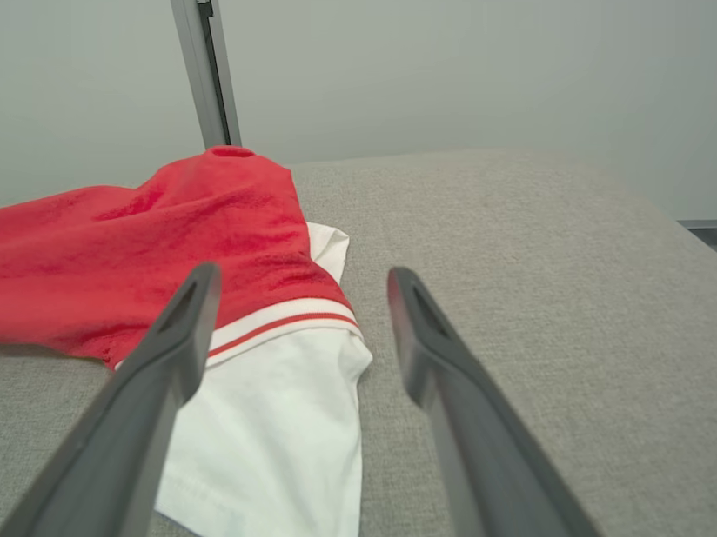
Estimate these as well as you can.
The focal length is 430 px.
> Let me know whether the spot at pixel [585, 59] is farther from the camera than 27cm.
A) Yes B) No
A) Yes
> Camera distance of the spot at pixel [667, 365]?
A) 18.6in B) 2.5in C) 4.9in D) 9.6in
D) 9.6in
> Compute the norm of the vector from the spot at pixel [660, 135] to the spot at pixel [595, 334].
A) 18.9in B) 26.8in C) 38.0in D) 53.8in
B) 26.8in
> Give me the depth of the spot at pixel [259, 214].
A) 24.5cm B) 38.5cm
A) 24.5cm
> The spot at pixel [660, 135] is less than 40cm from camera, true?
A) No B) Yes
A) No
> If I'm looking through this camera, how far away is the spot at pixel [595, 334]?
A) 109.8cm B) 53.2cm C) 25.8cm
C) 25.8cm
